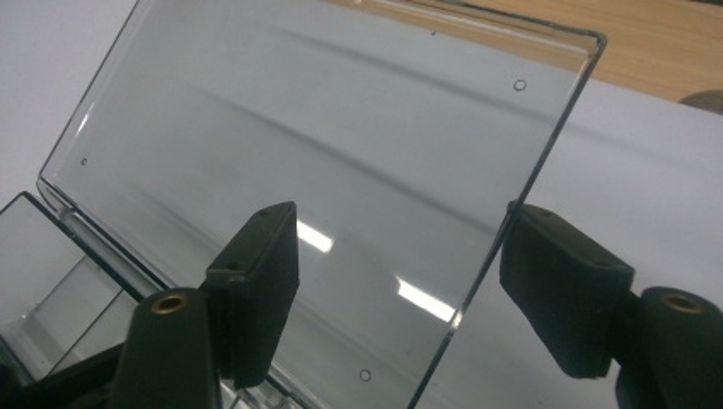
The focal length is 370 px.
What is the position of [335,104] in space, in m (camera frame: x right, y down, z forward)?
(-0.015, -0.056, 0.208)

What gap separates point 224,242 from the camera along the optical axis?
18.1 cm

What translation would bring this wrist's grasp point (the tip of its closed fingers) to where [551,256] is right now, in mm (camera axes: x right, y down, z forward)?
(32, 5, -33)

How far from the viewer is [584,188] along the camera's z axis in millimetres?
161

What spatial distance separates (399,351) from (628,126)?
0.476 feet

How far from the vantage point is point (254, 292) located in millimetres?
67

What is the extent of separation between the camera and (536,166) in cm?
16.9

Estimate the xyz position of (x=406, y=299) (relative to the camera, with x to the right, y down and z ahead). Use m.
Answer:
(0.019, 0.039, 0.153)

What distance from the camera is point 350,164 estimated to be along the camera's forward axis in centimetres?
18.8

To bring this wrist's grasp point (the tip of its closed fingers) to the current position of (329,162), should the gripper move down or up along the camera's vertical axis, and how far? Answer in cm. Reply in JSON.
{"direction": "up", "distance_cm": 2.8}

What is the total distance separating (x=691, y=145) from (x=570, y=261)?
139mm

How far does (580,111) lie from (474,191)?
0.220 feet

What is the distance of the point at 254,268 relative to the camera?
0.07m

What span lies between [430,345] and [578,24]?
214mm

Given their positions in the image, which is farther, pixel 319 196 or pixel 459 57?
pixel 459 57

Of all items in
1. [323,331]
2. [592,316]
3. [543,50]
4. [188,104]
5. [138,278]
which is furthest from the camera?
[188,104]

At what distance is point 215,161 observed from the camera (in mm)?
206

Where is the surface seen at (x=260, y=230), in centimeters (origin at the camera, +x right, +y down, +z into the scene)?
(-2.3, 0.6, 8.3)

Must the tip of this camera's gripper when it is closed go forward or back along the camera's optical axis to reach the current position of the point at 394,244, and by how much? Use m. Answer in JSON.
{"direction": "forward", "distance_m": 0.052}

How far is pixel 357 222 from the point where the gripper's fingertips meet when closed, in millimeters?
62

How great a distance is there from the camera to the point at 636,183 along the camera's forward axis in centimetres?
15.7

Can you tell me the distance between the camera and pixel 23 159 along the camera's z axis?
238mm

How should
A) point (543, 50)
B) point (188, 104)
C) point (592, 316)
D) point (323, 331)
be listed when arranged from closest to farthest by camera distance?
point (592, 316)
point (323, 331)
point (543, 50)
point (188, 104)

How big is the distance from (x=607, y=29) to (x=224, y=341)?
0.871 feet

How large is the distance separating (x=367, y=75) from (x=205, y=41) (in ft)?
0.42

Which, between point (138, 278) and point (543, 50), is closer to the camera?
point (138, 278)

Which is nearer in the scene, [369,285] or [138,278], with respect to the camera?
[369,285]
